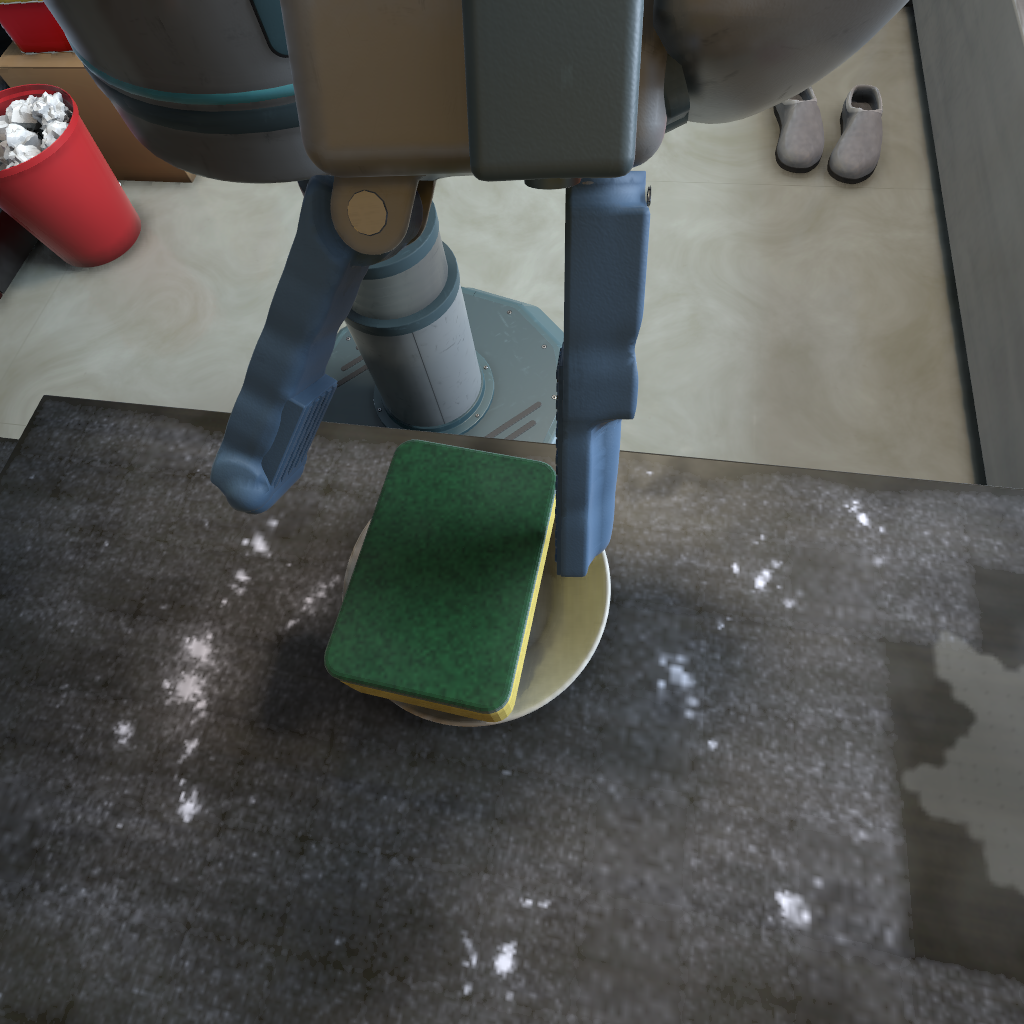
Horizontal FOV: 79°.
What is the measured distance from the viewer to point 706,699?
24.5cm

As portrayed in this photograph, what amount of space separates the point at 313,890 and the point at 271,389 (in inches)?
7.25

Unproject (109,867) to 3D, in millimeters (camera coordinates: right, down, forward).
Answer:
(-156, 138, 240)

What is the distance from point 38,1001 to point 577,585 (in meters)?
0.249

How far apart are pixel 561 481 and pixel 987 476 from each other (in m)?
1.123

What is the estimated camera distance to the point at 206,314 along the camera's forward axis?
139.4cm

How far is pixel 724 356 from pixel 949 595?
3.451 ft

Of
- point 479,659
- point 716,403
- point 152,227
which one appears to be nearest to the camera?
point 479,659

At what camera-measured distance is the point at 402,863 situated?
231 mm

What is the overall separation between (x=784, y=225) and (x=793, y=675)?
1.381m

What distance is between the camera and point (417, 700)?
0.212 metres

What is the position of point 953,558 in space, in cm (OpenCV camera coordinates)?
(18.5, 1.9, 25.9)

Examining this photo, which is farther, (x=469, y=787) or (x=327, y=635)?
(x=327, y=635)

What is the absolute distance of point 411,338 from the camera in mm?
772

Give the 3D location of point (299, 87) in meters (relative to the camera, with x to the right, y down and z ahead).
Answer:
(-0.047, -0.093, 0.135)

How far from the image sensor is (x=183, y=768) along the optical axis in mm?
253

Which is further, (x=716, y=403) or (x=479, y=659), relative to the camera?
(x=716, y=403)

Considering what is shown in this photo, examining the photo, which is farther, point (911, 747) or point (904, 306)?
point (904, 306)

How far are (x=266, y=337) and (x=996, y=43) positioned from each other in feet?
5.155

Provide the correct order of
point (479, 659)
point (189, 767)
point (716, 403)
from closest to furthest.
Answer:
point (479, 659) < point (189, 767) < point (716, 403)

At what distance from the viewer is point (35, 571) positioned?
0.297 meters

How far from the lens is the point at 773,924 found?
0.213 m

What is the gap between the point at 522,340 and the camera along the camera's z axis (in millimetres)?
1030
